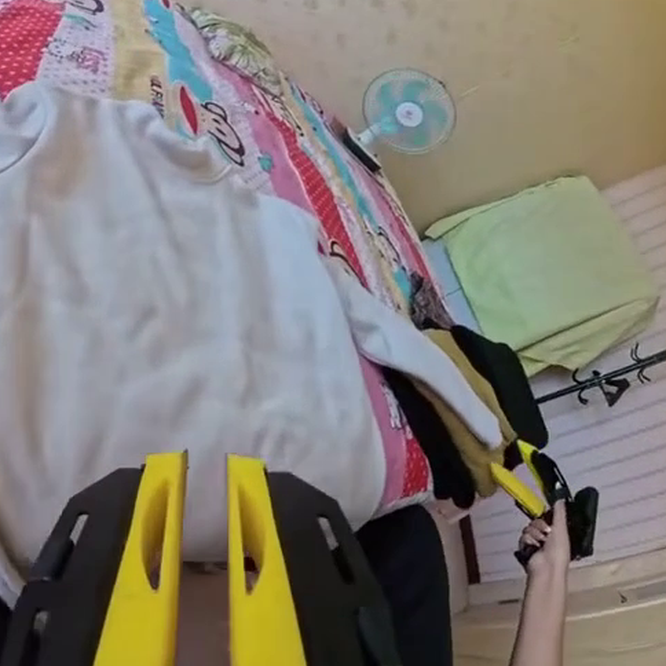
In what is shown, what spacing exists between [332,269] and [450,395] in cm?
27.8

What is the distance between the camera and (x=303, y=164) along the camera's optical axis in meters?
0.916

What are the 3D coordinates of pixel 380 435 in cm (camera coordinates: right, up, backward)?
(6.3, -12.6, -49.5)

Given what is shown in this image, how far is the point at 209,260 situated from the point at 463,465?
553 mm

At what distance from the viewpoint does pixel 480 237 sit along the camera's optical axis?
237.9cm

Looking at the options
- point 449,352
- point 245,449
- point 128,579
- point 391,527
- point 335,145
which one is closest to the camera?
point 128,579

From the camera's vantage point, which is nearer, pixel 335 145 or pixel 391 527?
pixel 391 527

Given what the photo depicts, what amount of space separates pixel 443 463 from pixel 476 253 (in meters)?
1.950

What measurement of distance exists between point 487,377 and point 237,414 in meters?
0.693

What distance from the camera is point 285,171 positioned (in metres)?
0.808

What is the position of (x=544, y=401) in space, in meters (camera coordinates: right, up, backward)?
(1.310, -0.313, -2.279)

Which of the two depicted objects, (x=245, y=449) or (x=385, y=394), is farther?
(x=385, y=394)

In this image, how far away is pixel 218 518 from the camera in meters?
0.260

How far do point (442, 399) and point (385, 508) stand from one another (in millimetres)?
205

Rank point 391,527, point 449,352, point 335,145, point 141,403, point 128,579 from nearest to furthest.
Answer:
point 128,579
point 141,403
point 391,527
point 449,352
point 335,145

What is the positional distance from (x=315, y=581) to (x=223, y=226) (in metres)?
0.425

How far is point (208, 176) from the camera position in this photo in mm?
478

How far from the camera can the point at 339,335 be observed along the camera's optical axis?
0.511 metres

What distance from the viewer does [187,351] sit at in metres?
0.299

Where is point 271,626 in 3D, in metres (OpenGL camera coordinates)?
(-0.009, -0.055, -0.059)

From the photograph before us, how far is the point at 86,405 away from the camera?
201 millimetres

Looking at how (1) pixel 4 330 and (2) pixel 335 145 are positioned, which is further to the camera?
(2) pixel 335 145

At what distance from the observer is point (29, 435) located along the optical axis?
16.2cm
